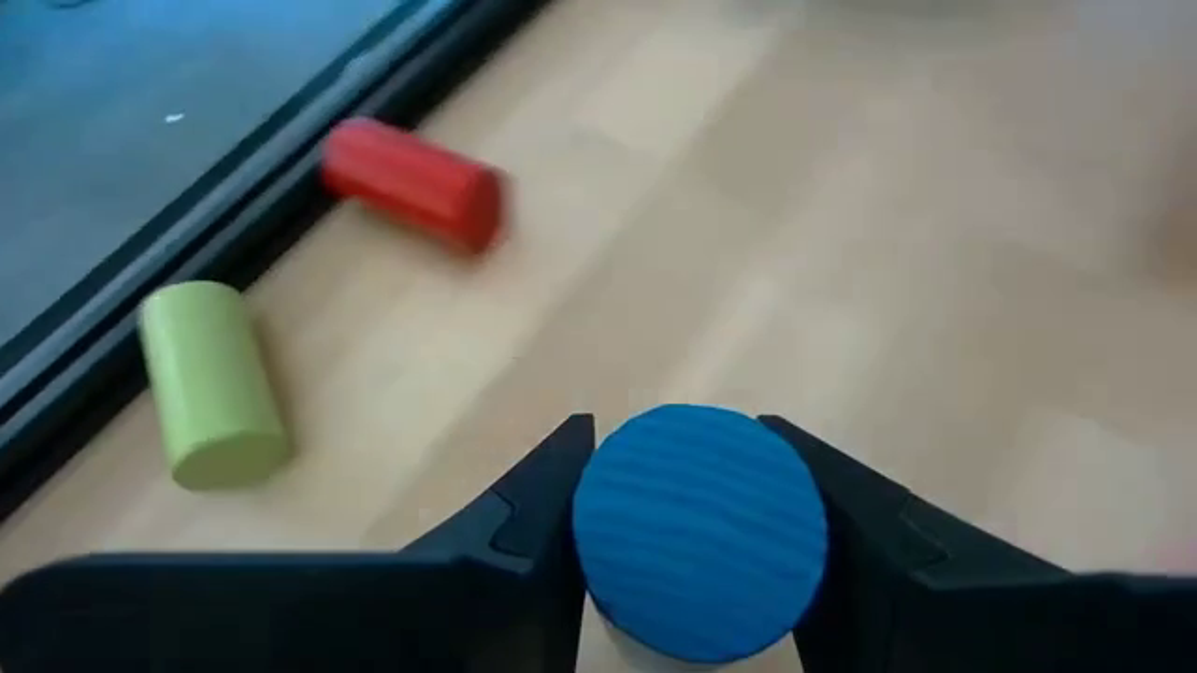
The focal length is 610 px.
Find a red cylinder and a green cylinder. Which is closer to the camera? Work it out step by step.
Red cylinder: pixel (438, 189), depth: about 19.3 cm
Green cylinder: pixel (227, 447), depth: about 16.5 cm
Compare the depths: 16.5 < 19.3
Answer: green cylinder
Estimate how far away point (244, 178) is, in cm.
21.6
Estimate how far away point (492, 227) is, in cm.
20.7
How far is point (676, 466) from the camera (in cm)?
7.2
